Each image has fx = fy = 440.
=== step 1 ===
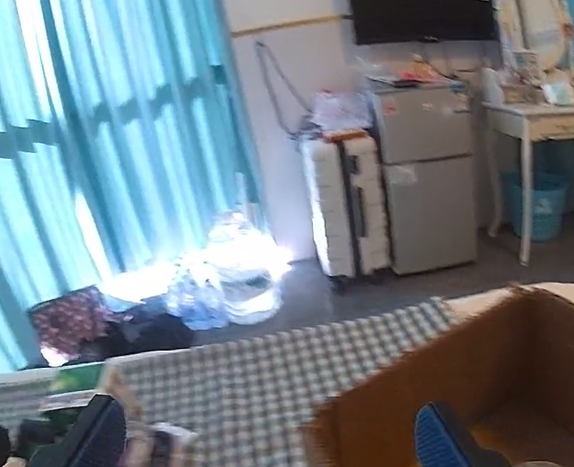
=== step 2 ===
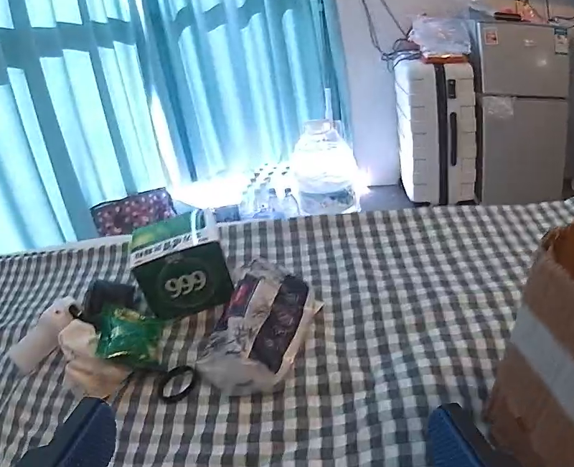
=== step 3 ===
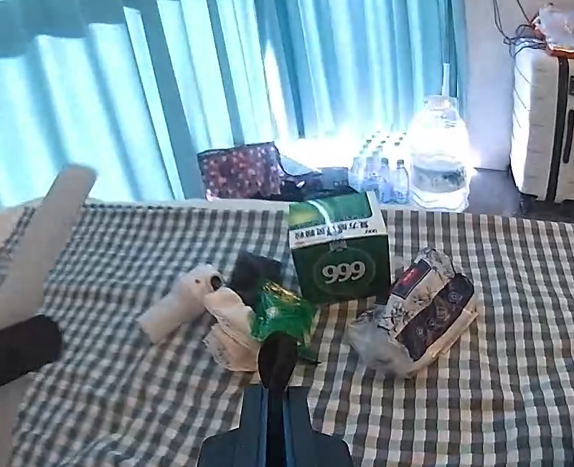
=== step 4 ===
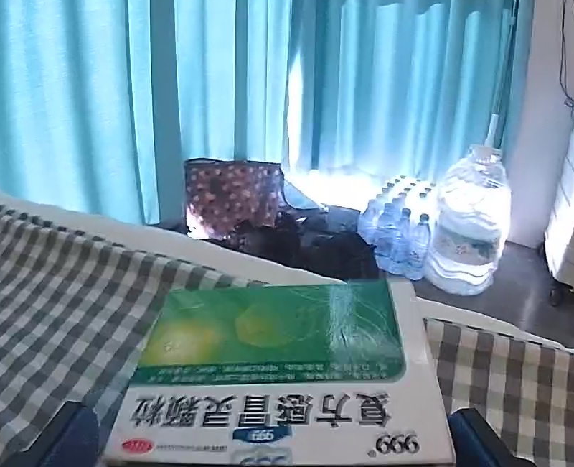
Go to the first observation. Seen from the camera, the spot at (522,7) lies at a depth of 1.70 m.
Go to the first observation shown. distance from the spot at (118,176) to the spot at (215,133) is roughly 0.54 m
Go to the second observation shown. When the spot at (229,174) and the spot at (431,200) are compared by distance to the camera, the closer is the spot at (431,200).
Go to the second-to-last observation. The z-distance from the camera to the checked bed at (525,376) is 0.32 m.
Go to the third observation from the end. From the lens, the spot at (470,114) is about 1.51 m away.
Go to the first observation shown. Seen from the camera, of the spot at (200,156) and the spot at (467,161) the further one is the spot at (200,156).
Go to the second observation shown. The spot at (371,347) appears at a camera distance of 0.36 m.
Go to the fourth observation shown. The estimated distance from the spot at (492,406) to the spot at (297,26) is 1.75 m.
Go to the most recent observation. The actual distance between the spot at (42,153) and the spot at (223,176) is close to 0.72 m.
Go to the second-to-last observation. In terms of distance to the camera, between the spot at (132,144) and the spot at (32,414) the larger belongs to the spot at (132,144).
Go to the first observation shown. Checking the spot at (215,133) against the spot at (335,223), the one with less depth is the spot at (335,223).
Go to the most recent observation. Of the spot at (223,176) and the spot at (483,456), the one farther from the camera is the spot at (223,176).
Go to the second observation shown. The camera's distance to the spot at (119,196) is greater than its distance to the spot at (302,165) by 0.24 m.
